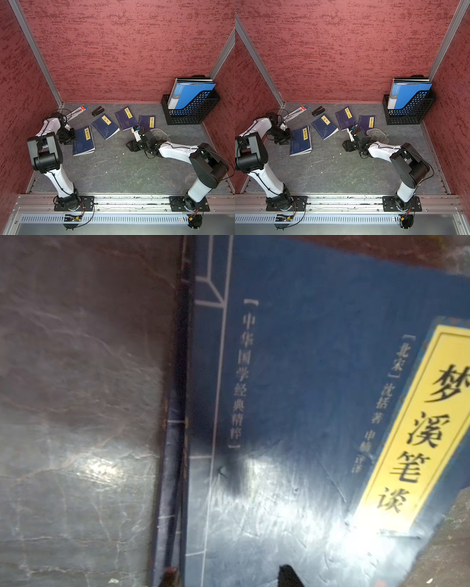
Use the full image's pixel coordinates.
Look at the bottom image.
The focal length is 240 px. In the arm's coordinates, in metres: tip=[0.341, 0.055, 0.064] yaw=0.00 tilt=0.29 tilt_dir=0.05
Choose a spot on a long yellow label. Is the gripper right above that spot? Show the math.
Long yellow label: at (432, 426)
Spot straight below the gripper: (217, 538)
Offset right in the image: about 0.093 m
Offset up in the image: about 0.047 m
Image right, in the arm's axes = (cos(yaw), sin(yaw)) = (cos(0.00), sin(0.00)) = (1.000, 0.000)
Image up, in the arm's axes = (-sin(yaw), cos(yaw)) = (0.000, 1.000)
Move = offset right * image right + offset up * image up = 0.093 * (1.000, 0.000) + 0.047 * (0.000, 1.000) = (0.093, 0.047) m
Goal = tip + move = (0.341, 0.055) + (0.093, 0.047) = (0.434, 0.102) m
Distance to move = sqrt(0.093^2 + 0.047^2) = 0.104 m
Lined up (within 0.02 m)? 0.104 >= 0.02, so no
